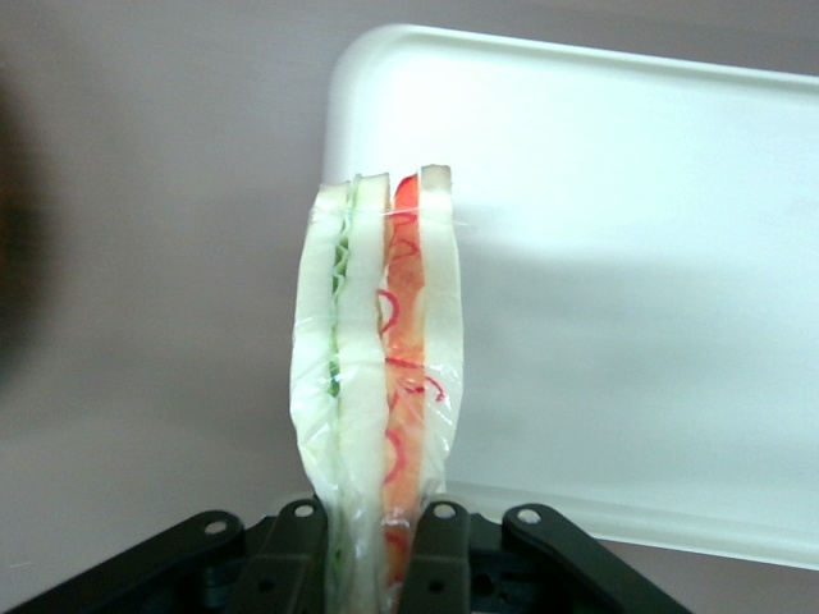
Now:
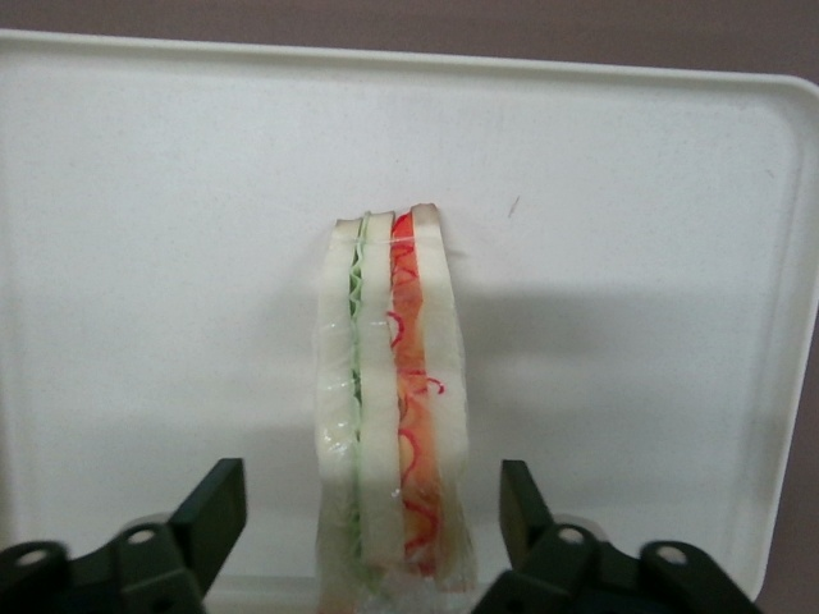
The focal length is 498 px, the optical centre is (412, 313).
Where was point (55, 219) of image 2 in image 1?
hidden
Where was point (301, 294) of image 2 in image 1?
[599, 264]
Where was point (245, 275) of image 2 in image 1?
[556, 244]
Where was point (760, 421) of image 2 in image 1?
out of view
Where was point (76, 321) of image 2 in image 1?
hidden
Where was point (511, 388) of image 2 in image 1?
[756, 358]
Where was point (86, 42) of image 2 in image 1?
[467, 38]
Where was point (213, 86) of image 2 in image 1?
[564, 83]
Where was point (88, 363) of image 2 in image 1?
hidden
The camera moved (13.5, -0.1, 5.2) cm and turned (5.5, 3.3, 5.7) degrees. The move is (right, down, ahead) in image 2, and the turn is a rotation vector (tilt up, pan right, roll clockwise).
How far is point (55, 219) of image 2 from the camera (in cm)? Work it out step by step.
Same point in image 1: hidden, so can't triangulate
Depth: about 21.6 cm
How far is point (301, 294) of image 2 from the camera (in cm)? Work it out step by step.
Same point in image 1: (599, 264)
Lens distortion: small
Corrected for the turn = (599, 264) rotated by (-5.5, -3.3, -5.7) degrees = (563, 296)
Shift in x = 563 - 301 = 262 px
Pixels from centre = 563 - 412 = 151 px
Depth = (focal length * move right - pixels from centre * move ahead) / shift = (498 * 13.5 - 151 * 5.2) / 262 = (6723 - 785.2) / 262 = 5937.8 / 262 = 22.7 cm
